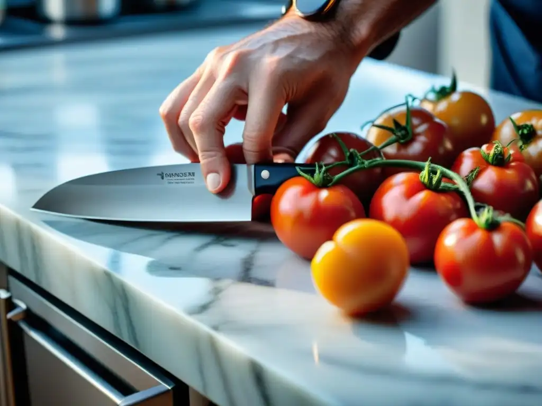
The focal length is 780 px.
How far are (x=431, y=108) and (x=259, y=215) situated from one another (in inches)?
11.8

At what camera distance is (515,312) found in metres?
0.71

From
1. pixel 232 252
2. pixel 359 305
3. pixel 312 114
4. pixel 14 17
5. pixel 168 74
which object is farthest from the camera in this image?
pixel 14 17

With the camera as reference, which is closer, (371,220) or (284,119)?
(371,220)

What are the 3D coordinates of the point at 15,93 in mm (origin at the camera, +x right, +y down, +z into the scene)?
(-492, -210, 1503)

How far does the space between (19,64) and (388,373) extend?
1398 mm

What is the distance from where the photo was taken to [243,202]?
0.88m

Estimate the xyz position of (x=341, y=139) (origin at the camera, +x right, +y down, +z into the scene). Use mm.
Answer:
(83, -75, 914)

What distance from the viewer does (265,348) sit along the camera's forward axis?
2.12 ft

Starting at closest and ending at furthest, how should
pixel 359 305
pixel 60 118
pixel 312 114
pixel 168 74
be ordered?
pixel 359 305 < pixel 312 114 < pixel 60 118 < pixel 168 74

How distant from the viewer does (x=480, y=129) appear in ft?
3.36

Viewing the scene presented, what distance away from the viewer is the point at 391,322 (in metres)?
0.69

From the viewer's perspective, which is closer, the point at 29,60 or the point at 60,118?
the point at 60,118

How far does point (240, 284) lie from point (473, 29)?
244cm

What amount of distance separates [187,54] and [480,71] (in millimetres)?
1509

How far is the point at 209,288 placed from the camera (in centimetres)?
75

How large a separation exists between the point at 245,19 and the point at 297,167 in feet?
4.99

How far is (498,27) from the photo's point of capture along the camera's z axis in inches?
72.9

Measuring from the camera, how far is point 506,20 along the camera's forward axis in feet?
5.90

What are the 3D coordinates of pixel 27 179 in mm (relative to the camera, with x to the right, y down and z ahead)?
(-329, -32, 1060)

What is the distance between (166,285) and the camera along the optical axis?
0.76 metres

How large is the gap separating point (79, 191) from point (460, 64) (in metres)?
2.41

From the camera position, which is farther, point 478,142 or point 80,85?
point 80,85
